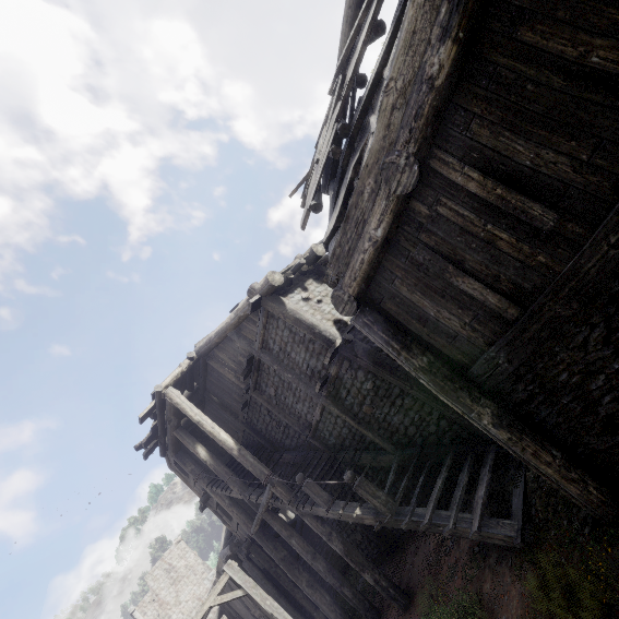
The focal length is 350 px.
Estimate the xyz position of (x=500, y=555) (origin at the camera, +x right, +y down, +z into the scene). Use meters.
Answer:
(3.81, 4.88, 7.11)

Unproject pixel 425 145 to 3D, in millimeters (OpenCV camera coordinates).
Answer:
(1443, -2043, 4242)

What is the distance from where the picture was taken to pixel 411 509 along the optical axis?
8365 mm

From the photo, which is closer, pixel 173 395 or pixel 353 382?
pixel 353 382

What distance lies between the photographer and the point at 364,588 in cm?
1441

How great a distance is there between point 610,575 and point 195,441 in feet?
43.6

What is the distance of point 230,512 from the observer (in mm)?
15068

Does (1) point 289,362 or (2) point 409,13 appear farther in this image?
(1) point 289,362

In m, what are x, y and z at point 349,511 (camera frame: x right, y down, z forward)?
(1.09, 5.38, 9.55)

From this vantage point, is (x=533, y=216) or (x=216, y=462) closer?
(x=533, y=216)

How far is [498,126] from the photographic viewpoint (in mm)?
3763

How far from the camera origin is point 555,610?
495cm

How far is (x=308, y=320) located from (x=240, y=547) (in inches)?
509

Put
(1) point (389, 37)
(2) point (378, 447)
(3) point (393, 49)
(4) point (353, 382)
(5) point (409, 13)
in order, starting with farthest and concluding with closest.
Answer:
(2) point (378, 447)
(4) point (353, 382)
(1) point (389, 37)
(3) point (393, 49)
(5) point (409, 13)

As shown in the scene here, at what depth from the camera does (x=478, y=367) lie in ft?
17.3

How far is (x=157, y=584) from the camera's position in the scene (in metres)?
33.4

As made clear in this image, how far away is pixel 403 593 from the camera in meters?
10.3

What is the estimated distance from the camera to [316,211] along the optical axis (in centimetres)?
668

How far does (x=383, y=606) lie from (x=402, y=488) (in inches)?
236

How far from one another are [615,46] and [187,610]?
143 ft

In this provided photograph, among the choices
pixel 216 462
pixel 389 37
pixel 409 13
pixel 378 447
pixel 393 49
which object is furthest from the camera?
pixel 216 462

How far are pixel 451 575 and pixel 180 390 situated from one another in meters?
11.4

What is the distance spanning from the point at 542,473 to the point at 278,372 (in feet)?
28.2
